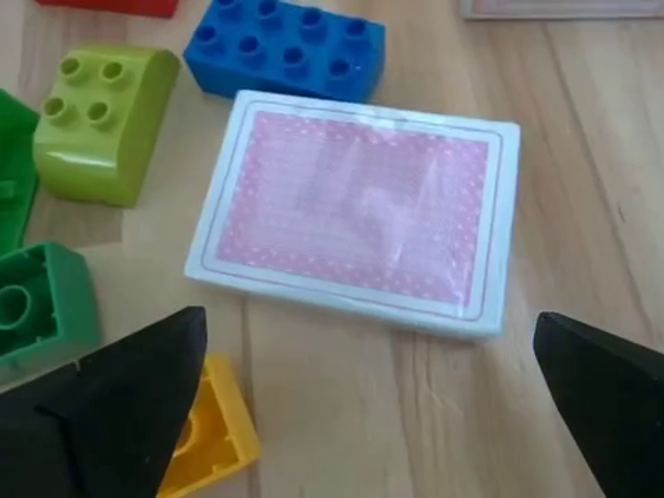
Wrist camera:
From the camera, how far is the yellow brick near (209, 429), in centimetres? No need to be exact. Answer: 12 centimetres
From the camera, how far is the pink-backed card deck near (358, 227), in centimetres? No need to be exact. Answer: 13 centimetres
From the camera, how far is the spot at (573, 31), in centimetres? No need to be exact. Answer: 17 centimetres
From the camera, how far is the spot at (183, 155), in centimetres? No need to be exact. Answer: 17 centimetres
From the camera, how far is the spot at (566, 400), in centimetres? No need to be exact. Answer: 9 centimetres
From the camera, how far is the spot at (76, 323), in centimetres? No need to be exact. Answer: 13 centimetres
